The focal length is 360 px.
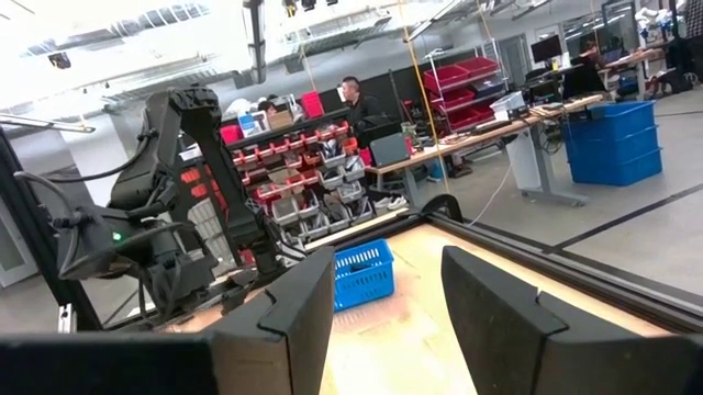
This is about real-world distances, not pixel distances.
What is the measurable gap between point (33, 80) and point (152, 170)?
469.3 cm

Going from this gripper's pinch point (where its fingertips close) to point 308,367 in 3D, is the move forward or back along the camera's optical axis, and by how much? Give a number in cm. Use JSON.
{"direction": "back", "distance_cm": 3.8}

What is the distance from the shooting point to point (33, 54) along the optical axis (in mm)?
3456

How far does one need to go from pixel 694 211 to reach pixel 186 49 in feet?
15.850

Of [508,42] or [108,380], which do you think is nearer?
[108,380]

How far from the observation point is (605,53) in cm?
480.9

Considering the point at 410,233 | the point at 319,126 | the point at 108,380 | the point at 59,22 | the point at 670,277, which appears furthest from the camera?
the point at 59,22

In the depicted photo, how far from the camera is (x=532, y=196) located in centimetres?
328.3

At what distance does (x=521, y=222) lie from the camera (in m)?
2.822

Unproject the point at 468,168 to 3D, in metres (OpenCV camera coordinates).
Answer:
(1.569, -0.426, 4.800)

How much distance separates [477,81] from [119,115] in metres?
4.849

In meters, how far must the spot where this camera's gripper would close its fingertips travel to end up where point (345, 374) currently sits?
0.344

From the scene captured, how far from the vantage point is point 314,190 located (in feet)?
8.047

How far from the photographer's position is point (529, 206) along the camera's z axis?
3064 millimetres

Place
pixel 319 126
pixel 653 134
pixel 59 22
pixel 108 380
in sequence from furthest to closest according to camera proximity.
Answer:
pixel 59 22
pixel 653 134
pixel 319 126
pixel 108 380

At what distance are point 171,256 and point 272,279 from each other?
0.333 metres

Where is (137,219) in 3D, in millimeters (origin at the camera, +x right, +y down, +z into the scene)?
(-263, 25, 432)

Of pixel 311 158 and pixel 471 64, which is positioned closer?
pixel 311 158

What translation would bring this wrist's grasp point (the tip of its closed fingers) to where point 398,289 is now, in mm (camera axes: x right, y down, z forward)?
(61, 122, 450)

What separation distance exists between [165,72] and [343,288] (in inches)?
189.63

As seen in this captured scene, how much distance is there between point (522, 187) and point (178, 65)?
4.156 m

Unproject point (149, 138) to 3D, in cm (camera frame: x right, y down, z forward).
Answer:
(-29.3, -8.8, 51.0)

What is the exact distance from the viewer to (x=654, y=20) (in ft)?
14.986

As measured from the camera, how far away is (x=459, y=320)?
9.1 cm

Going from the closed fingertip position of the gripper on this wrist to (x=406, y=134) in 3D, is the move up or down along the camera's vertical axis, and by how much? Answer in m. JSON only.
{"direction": "up", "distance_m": 0.474}

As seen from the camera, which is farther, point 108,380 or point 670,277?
point 670,277

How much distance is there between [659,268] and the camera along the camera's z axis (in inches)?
69.05
